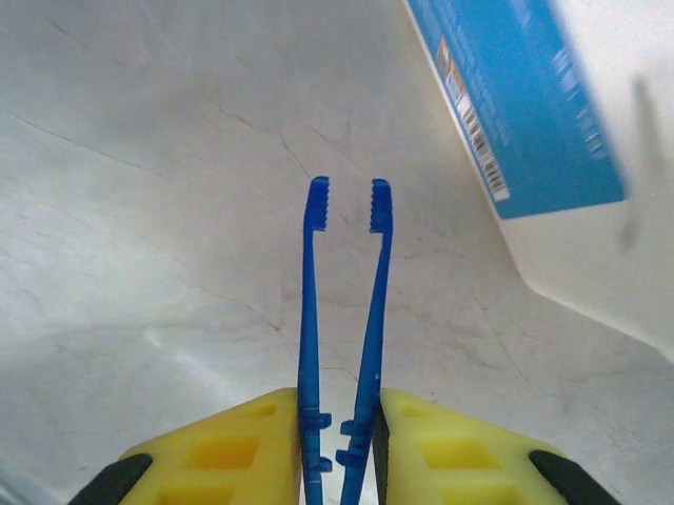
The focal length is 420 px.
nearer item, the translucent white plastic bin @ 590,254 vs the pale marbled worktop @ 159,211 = translucent white plastic bin
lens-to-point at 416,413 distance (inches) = 3
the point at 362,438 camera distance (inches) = 4
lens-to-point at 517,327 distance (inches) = 8
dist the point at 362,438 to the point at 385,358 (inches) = 5
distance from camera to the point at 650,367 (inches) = 8
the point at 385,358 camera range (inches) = 9
